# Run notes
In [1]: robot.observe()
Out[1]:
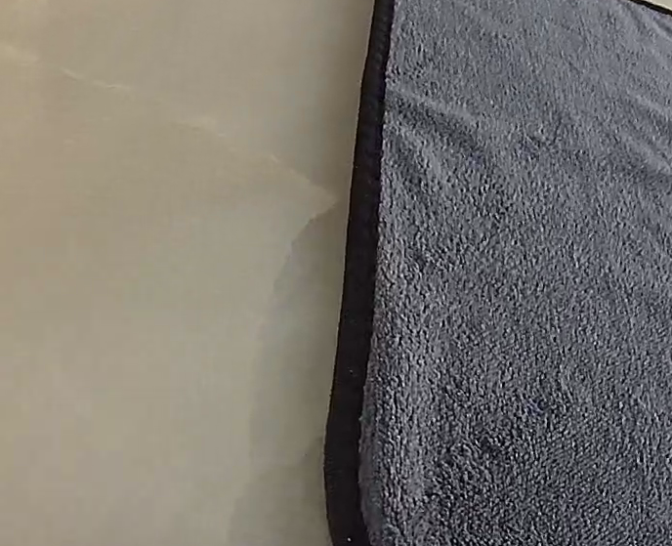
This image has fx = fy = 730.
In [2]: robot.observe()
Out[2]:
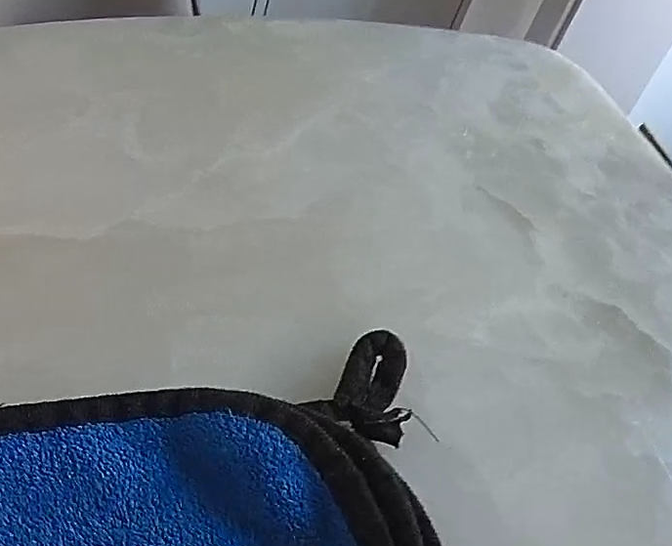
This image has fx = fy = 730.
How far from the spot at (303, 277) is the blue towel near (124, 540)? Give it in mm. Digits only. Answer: 132
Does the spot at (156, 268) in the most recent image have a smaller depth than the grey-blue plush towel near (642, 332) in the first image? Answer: No
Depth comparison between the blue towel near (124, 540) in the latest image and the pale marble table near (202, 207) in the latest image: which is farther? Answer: pale marble table
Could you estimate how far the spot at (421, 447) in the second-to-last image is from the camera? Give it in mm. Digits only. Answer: 183
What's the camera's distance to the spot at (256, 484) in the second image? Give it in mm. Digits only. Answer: 182
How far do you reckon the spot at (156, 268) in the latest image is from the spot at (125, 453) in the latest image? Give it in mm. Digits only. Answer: 97
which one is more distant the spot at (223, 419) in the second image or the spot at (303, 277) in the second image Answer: spot at (303, 277) in the second image
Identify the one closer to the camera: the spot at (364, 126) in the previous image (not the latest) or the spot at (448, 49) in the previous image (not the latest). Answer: spot at (364, 126) in the previous image (not the latest)
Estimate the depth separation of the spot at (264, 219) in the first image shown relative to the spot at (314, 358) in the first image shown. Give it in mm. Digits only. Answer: 31
